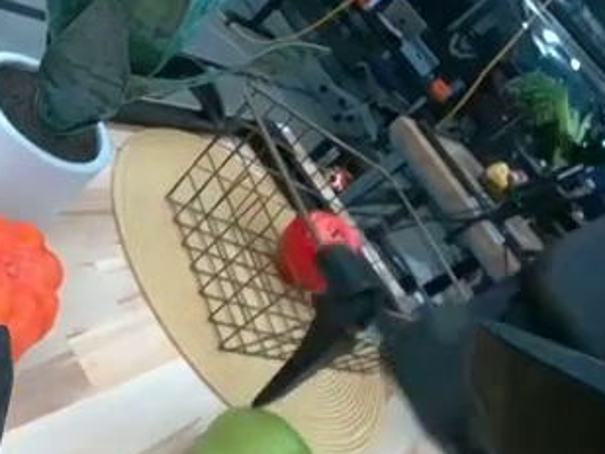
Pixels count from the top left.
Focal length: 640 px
Tell me the distance from the camera to the point at x=382, y=411. I need it in cm.
Answer: About 66.5 cm from the camera.
How far does the camera sit from the point at x=185, y=161? I need it in cm.
Answer: Roughly 64.7 cm from the viewpoint.
Quick one: depth of the point at x=275, y=130? I need it in cm.
Answer: Around 88.3 cm.
